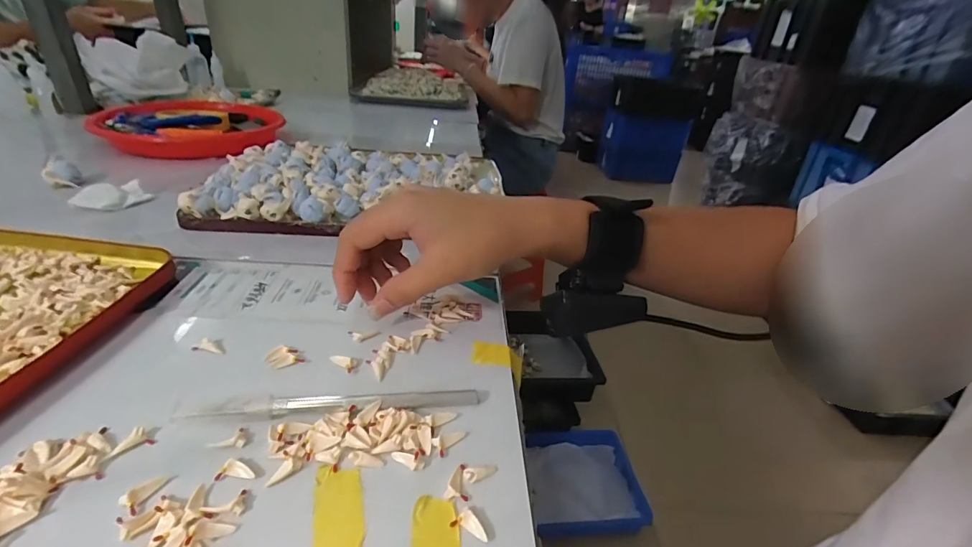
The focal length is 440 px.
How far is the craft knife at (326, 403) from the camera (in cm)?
23.0
